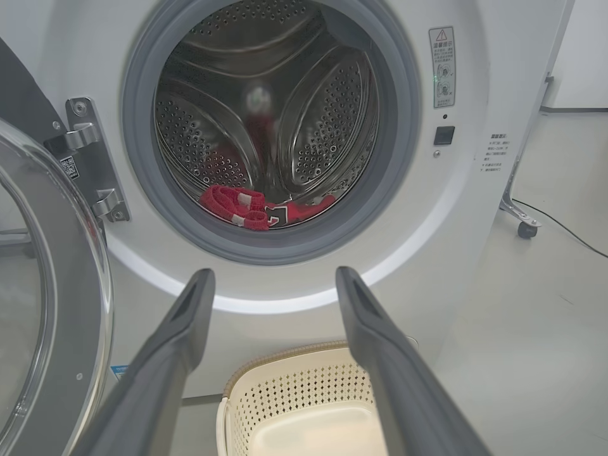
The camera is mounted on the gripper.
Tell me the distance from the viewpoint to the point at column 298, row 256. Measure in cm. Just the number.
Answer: 41.0
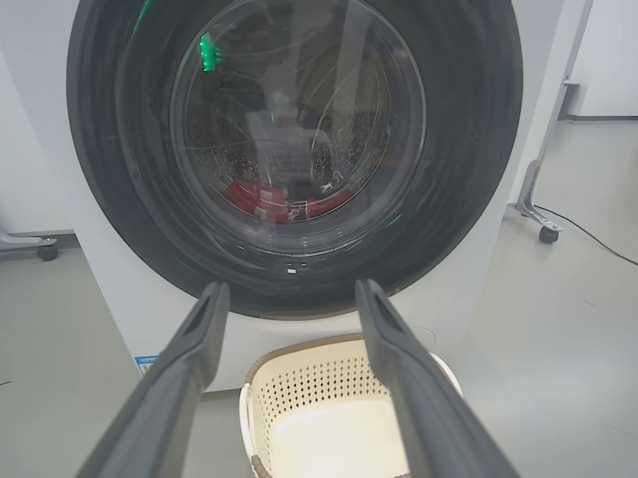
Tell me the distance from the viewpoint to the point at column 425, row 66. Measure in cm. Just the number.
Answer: 33.2
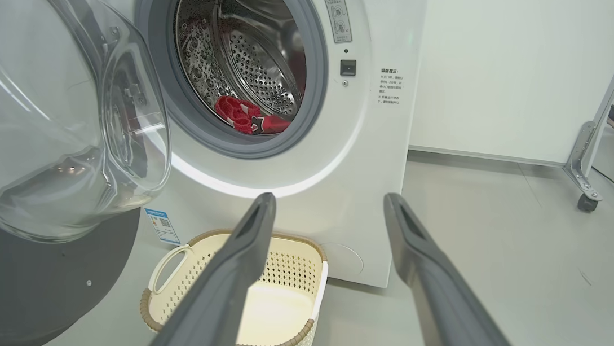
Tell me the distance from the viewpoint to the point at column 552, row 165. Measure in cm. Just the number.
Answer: 85.4
